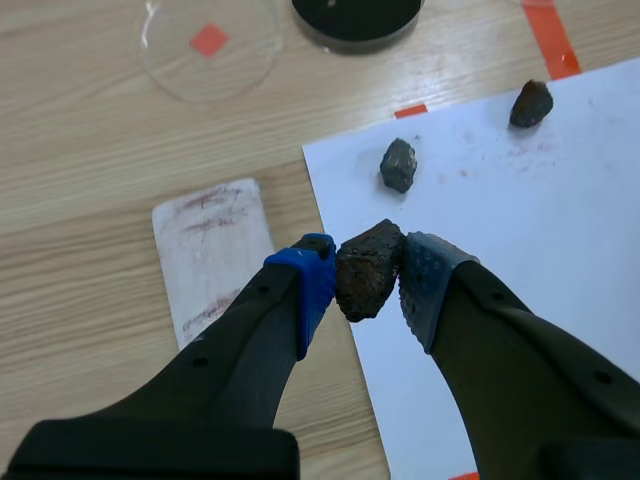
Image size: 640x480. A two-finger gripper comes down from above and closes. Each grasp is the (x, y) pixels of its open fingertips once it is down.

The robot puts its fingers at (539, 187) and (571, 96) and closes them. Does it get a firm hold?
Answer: No

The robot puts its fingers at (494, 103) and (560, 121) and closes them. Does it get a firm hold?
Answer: Yes

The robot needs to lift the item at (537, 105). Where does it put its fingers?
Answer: [[498, 87], [555, 133]]

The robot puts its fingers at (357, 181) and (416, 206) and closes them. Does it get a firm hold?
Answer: No

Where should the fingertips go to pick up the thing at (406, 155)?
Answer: [[363, 156], [432, 181]]

